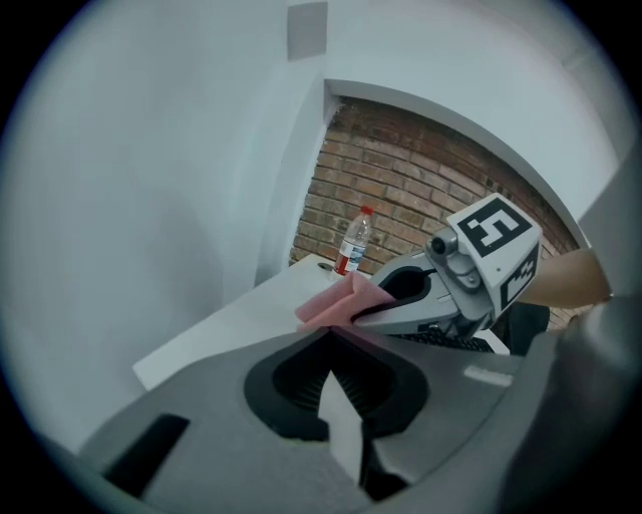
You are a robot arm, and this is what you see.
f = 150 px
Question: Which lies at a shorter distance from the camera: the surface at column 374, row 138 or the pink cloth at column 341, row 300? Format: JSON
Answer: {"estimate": "pink cloth at column 341, row 300"}

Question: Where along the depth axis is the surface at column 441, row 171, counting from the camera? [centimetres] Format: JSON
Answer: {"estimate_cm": 46.7}

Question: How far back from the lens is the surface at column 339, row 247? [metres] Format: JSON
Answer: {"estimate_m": 0.614}

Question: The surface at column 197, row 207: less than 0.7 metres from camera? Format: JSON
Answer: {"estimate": true}

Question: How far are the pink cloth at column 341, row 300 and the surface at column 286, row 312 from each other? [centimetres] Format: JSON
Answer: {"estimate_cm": 15.7}

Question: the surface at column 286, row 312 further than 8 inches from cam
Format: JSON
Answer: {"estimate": true}

